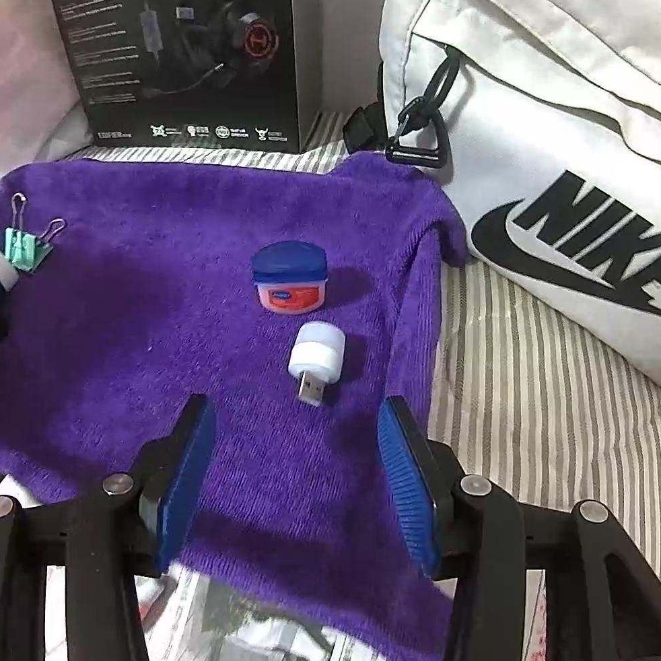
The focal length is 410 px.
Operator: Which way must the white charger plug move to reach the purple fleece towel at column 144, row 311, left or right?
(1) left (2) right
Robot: 1
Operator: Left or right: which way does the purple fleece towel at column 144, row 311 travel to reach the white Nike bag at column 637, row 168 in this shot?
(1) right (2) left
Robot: 1
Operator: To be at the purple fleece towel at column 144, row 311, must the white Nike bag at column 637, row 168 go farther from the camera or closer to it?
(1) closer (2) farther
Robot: 2
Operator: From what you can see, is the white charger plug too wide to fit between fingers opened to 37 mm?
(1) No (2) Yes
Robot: 1
